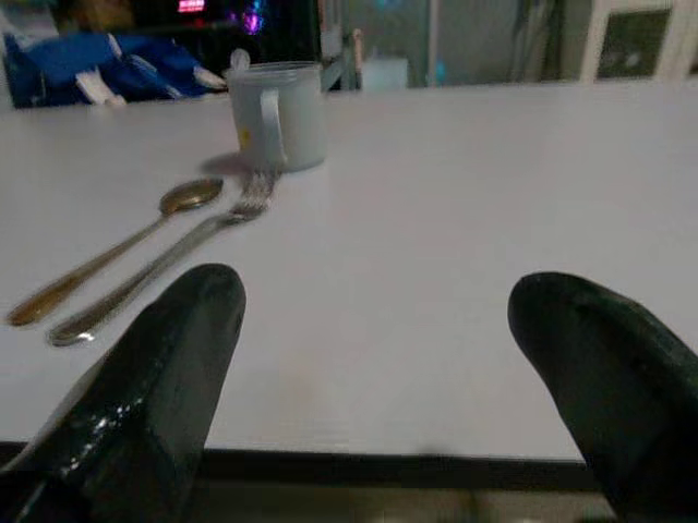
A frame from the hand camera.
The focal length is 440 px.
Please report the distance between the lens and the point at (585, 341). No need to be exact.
Depth: 3 inches.
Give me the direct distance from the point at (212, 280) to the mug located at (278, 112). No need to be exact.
Looks like 11 inches.
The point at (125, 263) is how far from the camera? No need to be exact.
Looks like 10 inches.
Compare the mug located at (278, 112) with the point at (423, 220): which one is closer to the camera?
Closer: the point at (423, 220)
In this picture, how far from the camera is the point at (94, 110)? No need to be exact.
It's roughly 30 inches from the lens.
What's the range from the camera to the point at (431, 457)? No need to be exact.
5 inches, roughly.
